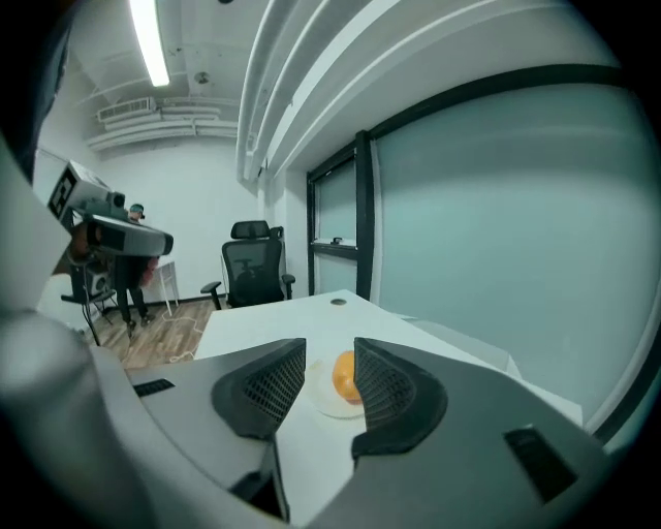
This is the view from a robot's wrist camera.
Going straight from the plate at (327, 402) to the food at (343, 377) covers 0.06 metres.
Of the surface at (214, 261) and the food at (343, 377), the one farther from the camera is the surface at (214, 261).
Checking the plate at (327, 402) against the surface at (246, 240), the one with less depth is the plate at (327, 402).
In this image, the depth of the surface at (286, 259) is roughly 1.82 metres.
